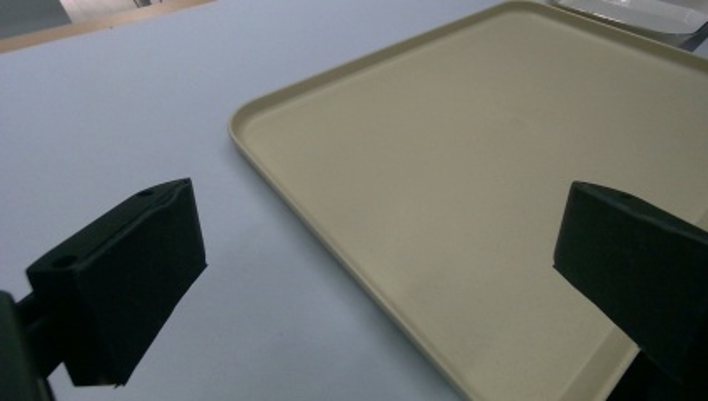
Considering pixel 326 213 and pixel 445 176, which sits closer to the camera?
pixel 326 213

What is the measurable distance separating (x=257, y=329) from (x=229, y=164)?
119mm

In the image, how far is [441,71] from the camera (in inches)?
12.66

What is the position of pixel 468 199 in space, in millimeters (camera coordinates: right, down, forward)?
(71, -1, 225)

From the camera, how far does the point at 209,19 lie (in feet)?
1.30

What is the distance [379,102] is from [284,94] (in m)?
0.08

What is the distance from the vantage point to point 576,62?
336mm

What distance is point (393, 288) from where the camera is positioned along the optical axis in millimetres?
184

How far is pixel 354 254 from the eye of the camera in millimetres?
197

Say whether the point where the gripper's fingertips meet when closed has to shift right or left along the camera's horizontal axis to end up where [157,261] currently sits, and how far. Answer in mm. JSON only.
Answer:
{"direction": "left", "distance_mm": 49}

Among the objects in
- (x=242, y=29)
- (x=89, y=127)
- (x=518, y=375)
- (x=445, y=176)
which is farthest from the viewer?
(x=242, y=29)

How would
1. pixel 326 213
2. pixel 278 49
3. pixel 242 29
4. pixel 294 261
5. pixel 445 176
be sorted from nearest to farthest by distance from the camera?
1. pixel 294 261
2. pixel 326 213
3. pixel 445 176
4. pixel 278 49
5. pixel 242 29

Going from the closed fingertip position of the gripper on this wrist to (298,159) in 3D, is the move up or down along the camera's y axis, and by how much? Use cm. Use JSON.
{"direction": "up", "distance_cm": 3.0}

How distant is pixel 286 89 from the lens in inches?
11.21

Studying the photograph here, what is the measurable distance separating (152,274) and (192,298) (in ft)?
0.40

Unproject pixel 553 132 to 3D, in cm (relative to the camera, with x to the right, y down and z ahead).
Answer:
(14.9, -5.1, 26.9)

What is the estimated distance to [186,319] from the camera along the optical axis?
0.570 ft

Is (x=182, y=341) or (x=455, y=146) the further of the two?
(x=455, y=146)

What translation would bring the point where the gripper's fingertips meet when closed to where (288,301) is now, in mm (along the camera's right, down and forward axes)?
(-43, 48, 69)

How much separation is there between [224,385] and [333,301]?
6.0 cm

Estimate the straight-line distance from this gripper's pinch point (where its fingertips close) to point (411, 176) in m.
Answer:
0.13

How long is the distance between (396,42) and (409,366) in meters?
0.28

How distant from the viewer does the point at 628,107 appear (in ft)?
0.95

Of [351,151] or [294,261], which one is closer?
[294,261]

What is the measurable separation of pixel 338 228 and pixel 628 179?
0.20m

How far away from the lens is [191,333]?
0.17m

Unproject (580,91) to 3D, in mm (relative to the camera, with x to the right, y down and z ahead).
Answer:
(192, -93, 306)
